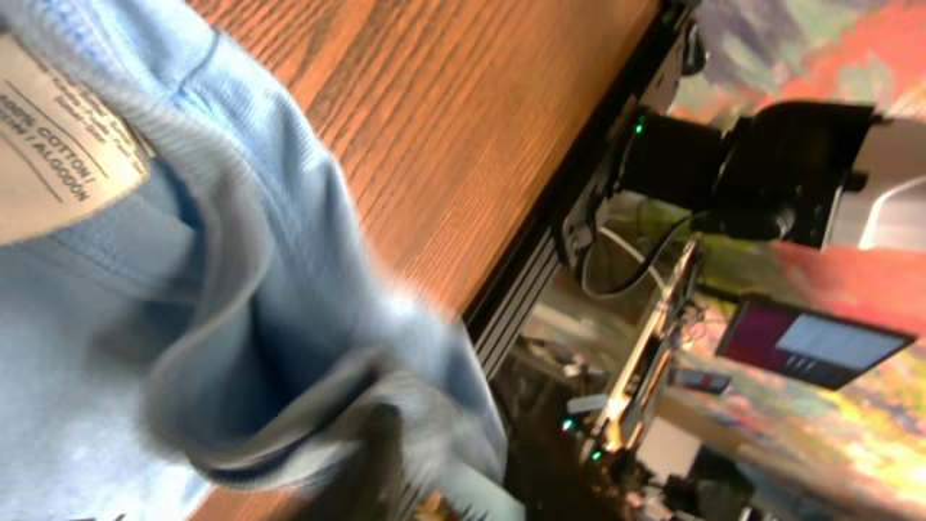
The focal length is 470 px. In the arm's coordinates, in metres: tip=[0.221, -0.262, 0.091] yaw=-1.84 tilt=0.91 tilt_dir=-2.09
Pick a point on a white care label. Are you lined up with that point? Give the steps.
White care label: at (60, 145)
Where the gripper would land if lowered straight down: (242, 269)
Offset right in the picture ≈ -0.023 m
Offset up in the picture ≈ 0.042 m
Picture right, in the arm's axes = (cos(yaw), sin(yaw)) = (cos(-1.84), sin(-1.84)) = (-0.266, -0.964)
Picture up, in the arm's axes = (-sin(yaw), cos(yaw)) = (0.964, -0.266)
Move = offset right × picture right + offset up × picture up = -0.023 × (-0.266, -0.964) + 0.042 × (0.964, -0.266) = (0.047, 0.011) m
Target = tip + move = (0.221, -0.262) + (0.047, 0.011) = (0.268, -0.251) m
Distance to move = √(0.047² + 0.011²) = 0.048 m
Lined up (within 0.02 m)? 0.048 ≥ 0.02, so no
